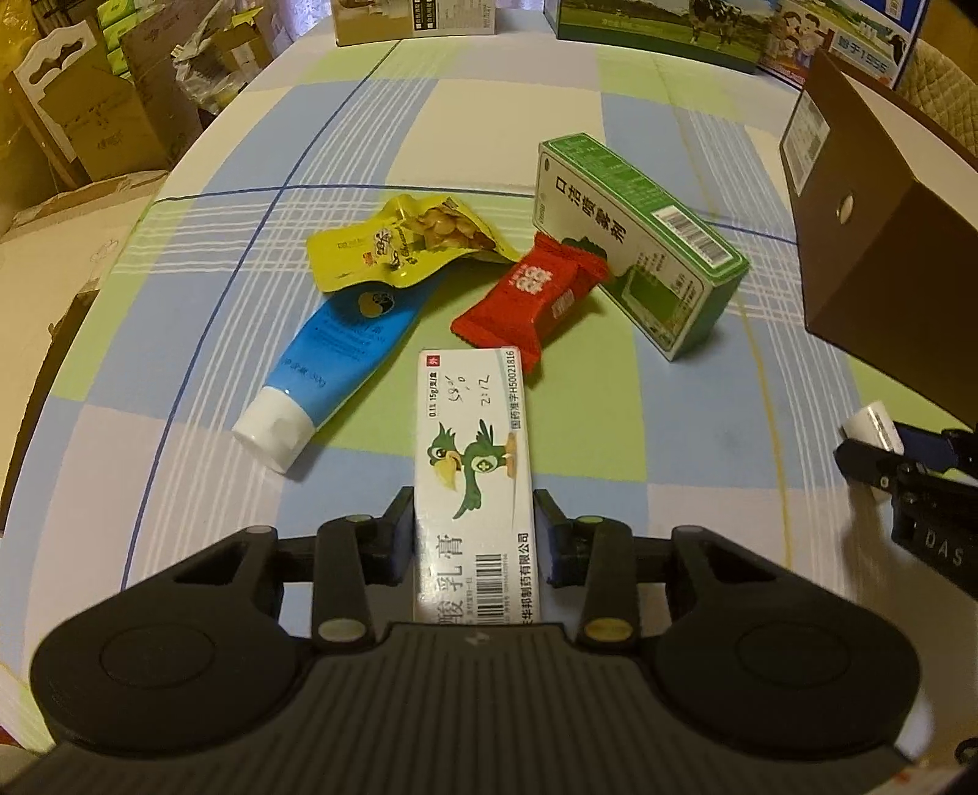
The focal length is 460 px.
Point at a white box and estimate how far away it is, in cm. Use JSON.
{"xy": [474, 495], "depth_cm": 14.1}
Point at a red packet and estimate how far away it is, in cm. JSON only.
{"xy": [524, 307], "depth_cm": 18.8}
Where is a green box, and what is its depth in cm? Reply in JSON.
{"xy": [673, 280], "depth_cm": 17.5}
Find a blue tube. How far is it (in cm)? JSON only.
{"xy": [361, 324], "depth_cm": 20.1}
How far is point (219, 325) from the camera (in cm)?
21.3
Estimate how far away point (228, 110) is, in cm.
33.3
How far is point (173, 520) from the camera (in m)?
0.163
